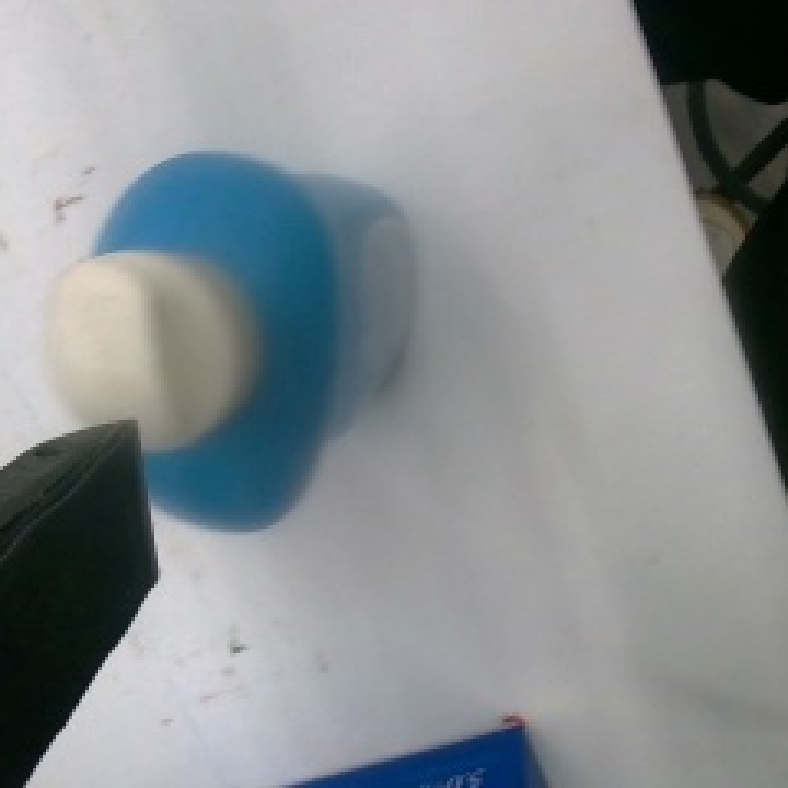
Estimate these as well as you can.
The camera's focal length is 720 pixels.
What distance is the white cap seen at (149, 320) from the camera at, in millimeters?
I'd estimate 108 mm.
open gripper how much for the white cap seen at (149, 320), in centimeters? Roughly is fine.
3 cm, roughly.
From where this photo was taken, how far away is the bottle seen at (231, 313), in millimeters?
Maybe 119 mm.
